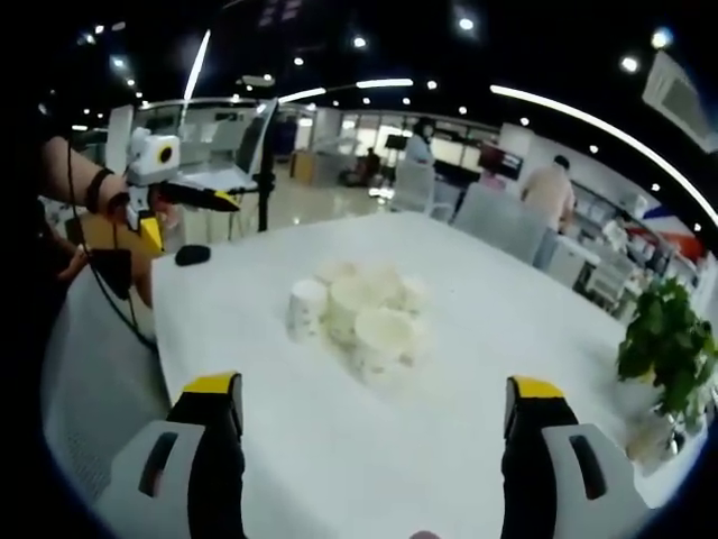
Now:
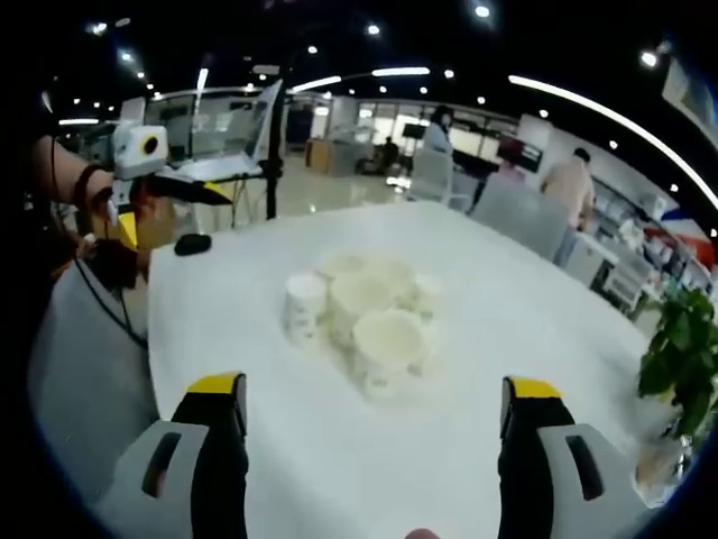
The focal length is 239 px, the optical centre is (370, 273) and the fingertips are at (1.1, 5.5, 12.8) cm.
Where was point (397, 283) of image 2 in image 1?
[388, 286]
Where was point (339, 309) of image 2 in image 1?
[338, 309]
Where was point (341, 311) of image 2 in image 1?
[341, 311]
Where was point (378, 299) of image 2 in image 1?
[372, 299]
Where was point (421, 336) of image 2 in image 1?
[412, 329]
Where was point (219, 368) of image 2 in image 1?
[215, 369]
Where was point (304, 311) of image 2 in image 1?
[308, 312]
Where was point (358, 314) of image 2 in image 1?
[356, 312]
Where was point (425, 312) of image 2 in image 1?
[414, 310]
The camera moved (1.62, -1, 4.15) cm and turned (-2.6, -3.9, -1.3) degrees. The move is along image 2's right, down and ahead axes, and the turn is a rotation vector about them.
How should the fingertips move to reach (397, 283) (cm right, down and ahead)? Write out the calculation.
Match in image 1: (388, 286)
Lens distortion: small
With the camera's turn undone = (388, 286) rotated by (2.6, 3.9, 1.3) degrees = (404, 276)
Disparity in x = 404 - 397 = 7 px, too small to triangulate
Depth ~ 33.3 cm
Right of the camera = (x - centre x) * depth / focal length = (397 - 370) * 33.3 / 239 = 3.8 cm
Down from the camera = (y - centre y) * depth / focal length = (283 - 273) * 33.3 / 239 = 1.4 cm
From the fingertips = (right, down, depth) - fingertips = (3.8, 1.4, 33.3) - (1.1, 5.5, 12.8) = (2.7, -4.1, 20.5) cm
Between the fingers? no
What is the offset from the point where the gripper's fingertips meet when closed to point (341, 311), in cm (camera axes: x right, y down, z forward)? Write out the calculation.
Match in image 1: (341, 311)
Lens distortion: small
With the camera's turn undone = (341, 311) rotated by (2.6, 3.9, 1.3) degrees = (357, 299)
Disparity in x = 357 - 341 = 16 px
Pixels from centre = 357 - 370 = -13 px
Depth = (focal length * move right - pixels from centre * move ahead) / disparity = (239 * 1.62 - (-13) * 4.15) / 16 = (387.18 - (-53.95)) / 16 = 441.13 / 16 = 27.6 cm
Right of the camera = (x - centre x) * depth / focal length = (341 - 370) * 27.6 / 239 = -3.3 cm
Down from the camera = (y - centre y) * depth / focal length = (311 - 273) * 27.6 / 239 = 4.4 cm
From the fingertips = (right, down, depth) - fingertips = (-3.3, 4.4, 27.6) - (1.1, 5.5, 12.8) = (-4.4, -1.1, 14.8) cm
Between the fingers? no
